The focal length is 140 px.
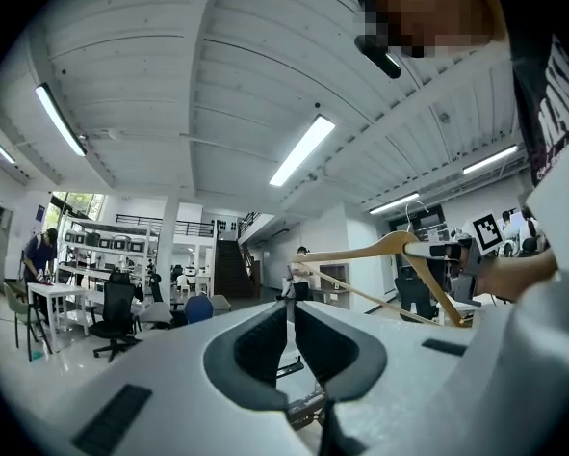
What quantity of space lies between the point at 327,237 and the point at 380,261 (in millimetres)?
1773

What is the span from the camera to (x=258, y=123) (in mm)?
1504

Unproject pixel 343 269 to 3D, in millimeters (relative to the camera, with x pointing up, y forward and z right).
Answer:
(-945, 3106, 1343)

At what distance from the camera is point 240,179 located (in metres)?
2.594

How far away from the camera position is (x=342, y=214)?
3431mm

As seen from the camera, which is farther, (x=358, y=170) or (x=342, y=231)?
(x=342, y=231)

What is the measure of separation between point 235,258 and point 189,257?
4.409 m

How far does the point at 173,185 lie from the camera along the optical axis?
252.5cm

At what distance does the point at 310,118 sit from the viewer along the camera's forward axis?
4.718 feet

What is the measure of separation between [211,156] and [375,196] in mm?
3572

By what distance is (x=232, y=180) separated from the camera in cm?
260.5

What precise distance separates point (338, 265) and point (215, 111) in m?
3.556

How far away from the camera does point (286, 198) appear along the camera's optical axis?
3.363 meters

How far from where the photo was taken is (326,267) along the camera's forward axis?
3.471 m

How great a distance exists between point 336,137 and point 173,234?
3.236 metres

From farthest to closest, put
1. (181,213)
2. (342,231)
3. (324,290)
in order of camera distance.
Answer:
1. (181,213)
2. (342,231)
3. (324,290)

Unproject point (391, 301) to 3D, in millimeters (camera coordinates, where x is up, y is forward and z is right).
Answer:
(-2222, 3531, 3260)

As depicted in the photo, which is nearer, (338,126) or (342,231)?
(338,126)

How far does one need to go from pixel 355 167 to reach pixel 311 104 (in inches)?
55.60

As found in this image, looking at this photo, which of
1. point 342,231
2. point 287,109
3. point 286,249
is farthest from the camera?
point 286,249

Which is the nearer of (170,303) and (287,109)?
(287,109)

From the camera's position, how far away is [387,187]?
2.838m

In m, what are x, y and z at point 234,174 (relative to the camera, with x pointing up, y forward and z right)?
(0.950, 2.450, -0.893)
